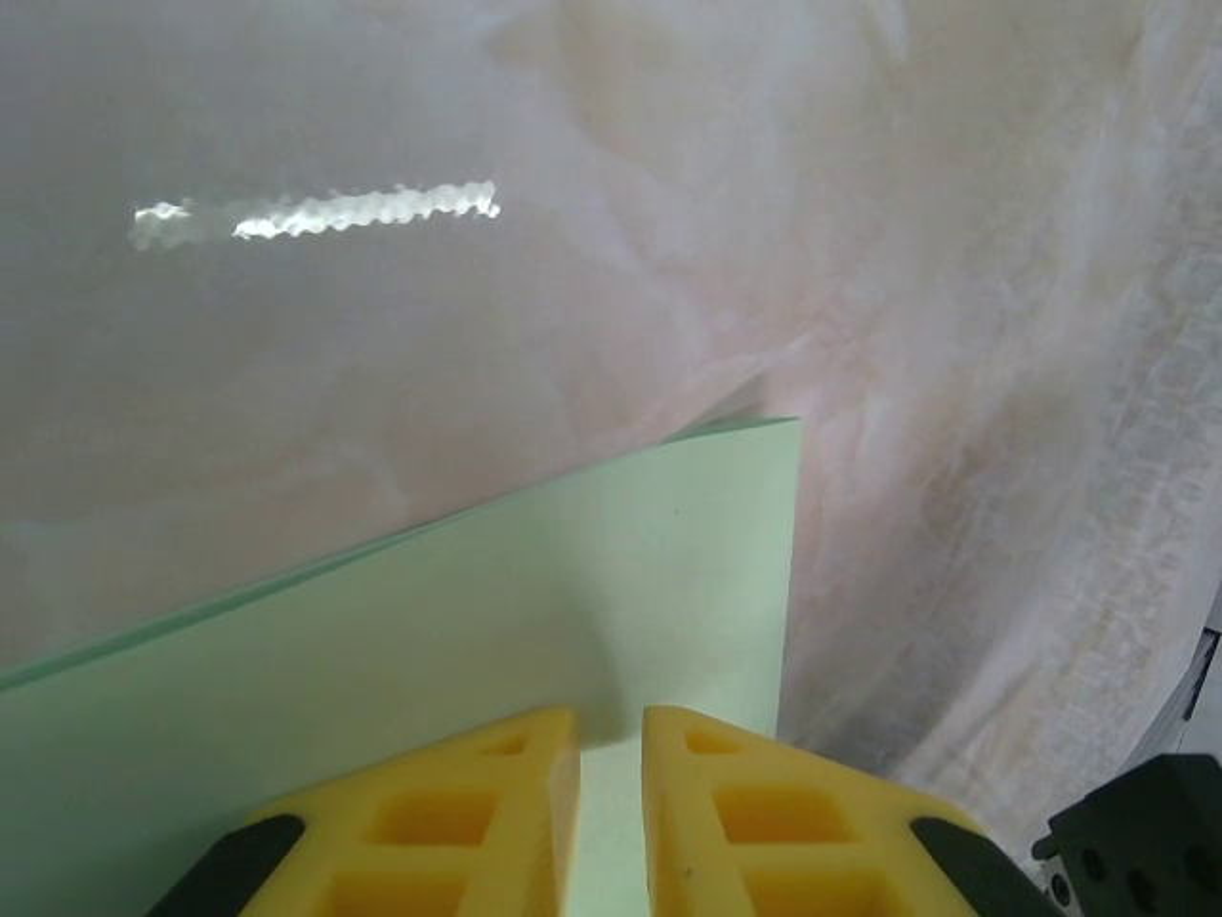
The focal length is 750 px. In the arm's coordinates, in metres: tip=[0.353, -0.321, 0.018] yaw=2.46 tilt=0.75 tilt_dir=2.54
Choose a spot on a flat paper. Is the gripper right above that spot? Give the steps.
Flat paper: pixel (476, 591)
Where the gripper would land: (599, 734)
Error right in the image ≈ -0.016 m
Error up in the image ≈ 0.028 m
Image right, in the arm's axes = (cos(yaw), sin(yaw)) = (cos(2.46), sin(2.46)) = (-0.777, 0.630)
Image up, in the arm's axes = (-sin(yaw), cos(yaw)) = (-0.630, -0.777)
Move = error right × image right + error up × image up = -0.016 × (-0.777, 0.630) + 0.028 × (-0.630, -0.777) = (-0.005, -0.032) m
Goal = tip + move = (0.353, -0.321) + (-0.005, -0.032) = (0.348, -0.353) m
Distance to move = √((-0.005)² + (-0.032)²) = 0.032 m
Lined up (within 0.02 m)? 0.032 ≥ 0.02, so no
